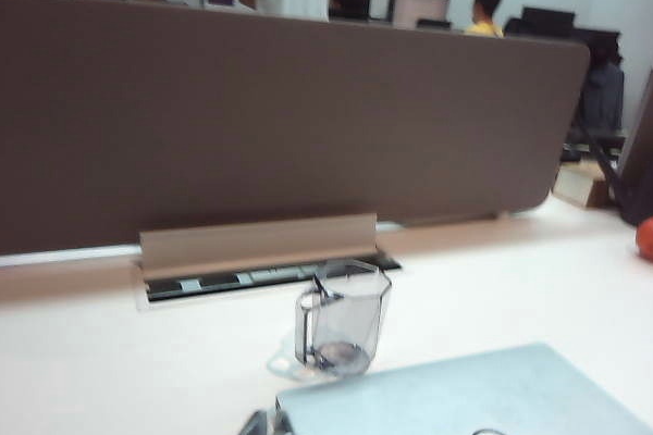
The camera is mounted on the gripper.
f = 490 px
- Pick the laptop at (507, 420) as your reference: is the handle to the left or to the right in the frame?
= left
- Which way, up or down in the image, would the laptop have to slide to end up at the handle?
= up
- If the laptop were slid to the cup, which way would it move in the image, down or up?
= up
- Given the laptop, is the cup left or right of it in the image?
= left
